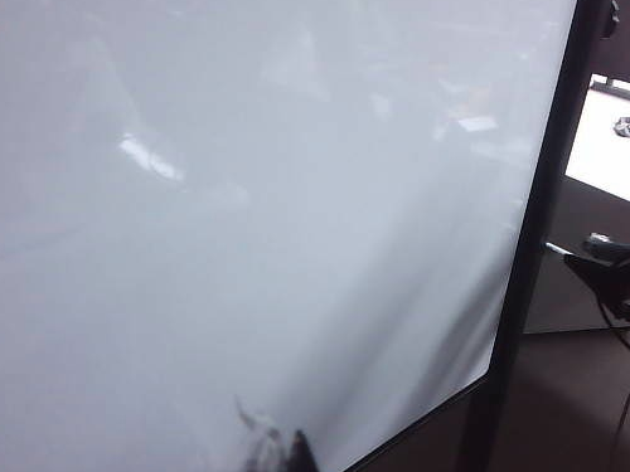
Quick one: depth of the point at (282,194)?
A: 37.9 cm B: 83.3 cm C: 17.3 cm
Answer: A
The point at (73,20) further away than the point at (291,189)?
A: Yes B: No
Answer: B
How far does the camera sit from the point at (549,393)?
A: 78.6 cm B: 163.0 cm
Answer: B
What's the distance to the point at (282,96) from the camera position?
A: 34.6 cm B: 16.6 cm C: 71.8 cm D: 149.2 cm
Answer: A
Along the viewing direction, how far away is the point at (227,107)?
A: 32.5 cm B: 66.9 cm
Answer: A
